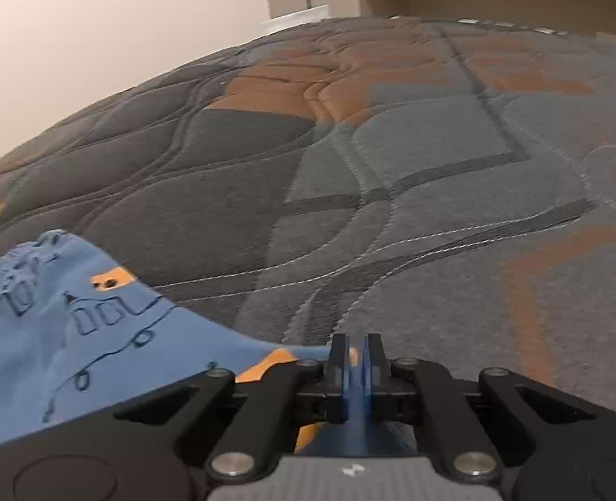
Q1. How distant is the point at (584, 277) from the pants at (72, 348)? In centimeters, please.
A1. 27.0 cm

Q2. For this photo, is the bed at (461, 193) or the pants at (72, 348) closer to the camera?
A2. The pants

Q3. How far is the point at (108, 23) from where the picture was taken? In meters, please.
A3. 1.371 m

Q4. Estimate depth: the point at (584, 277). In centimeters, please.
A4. 19.1 cm

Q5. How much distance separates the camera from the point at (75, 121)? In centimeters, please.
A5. 60.8 cm

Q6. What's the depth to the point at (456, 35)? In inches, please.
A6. 30.0 in

